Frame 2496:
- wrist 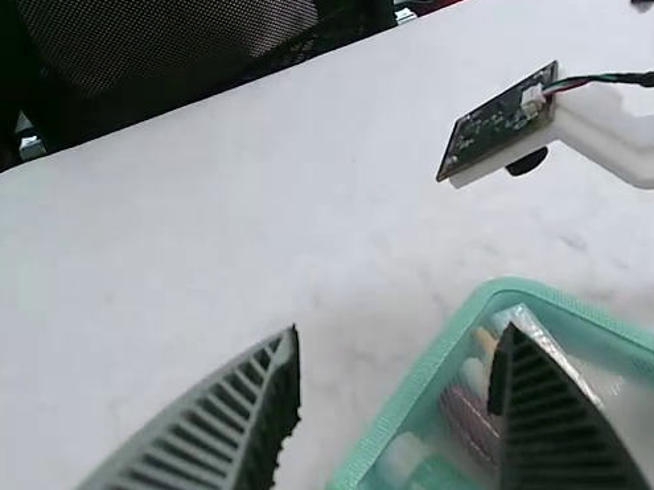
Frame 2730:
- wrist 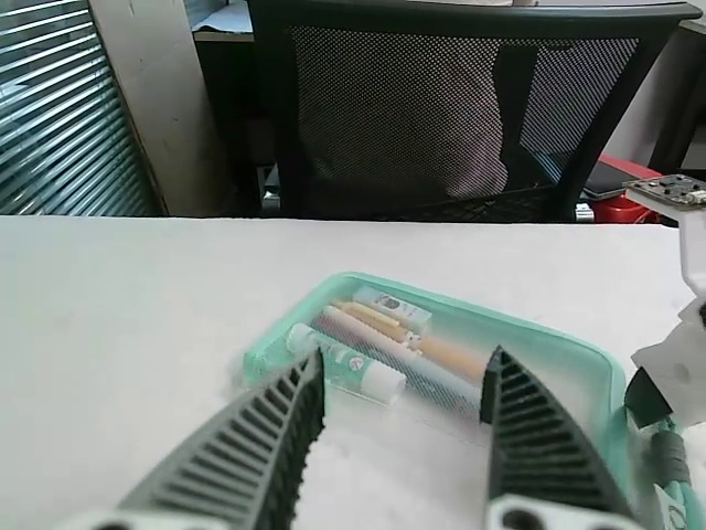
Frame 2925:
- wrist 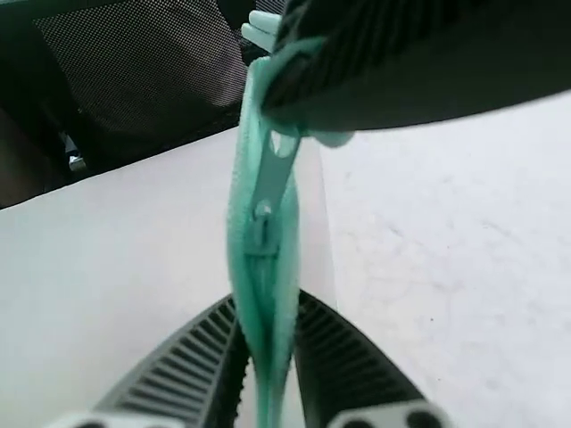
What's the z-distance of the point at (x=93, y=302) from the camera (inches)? Roughly 14.2 inches
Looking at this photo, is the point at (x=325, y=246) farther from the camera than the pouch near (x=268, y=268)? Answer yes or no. Yes
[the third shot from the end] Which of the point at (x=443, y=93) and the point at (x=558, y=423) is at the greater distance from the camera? The point at (x=443, y=93)
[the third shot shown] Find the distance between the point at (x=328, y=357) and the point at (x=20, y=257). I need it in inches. Roughly 17.3 inches
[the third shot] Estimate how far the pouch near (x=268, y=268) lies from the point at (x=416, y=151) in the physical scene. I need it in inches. Roughly 13.2 inches
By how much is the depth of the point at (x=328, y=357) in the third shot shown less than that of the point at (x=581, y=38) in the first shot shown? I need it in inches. 10.8 inches
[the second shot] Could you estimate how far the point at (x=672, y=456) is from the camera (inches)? Roughly 10.3 inches
